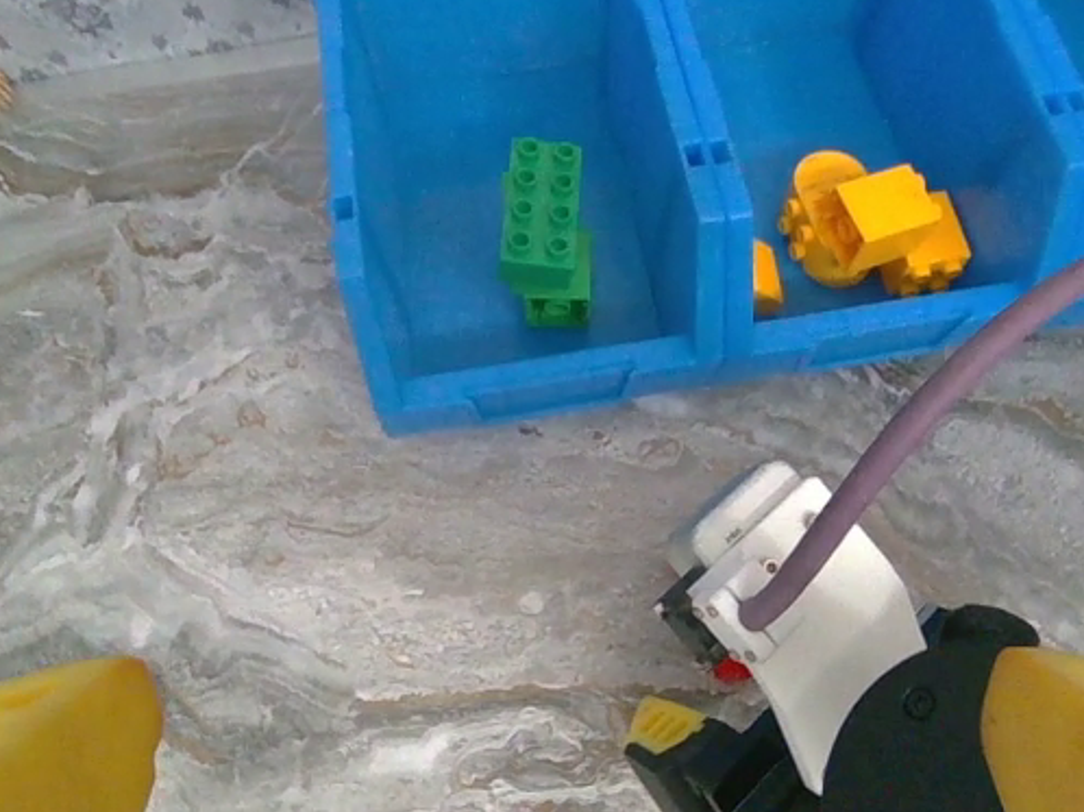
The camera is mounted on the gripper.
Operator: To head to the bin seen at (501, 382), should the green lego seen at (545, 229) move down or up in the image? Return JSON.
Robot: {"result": "down"}
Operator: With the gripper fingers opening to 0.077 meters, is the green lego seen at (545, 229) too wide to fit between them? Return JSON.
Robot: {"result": false}
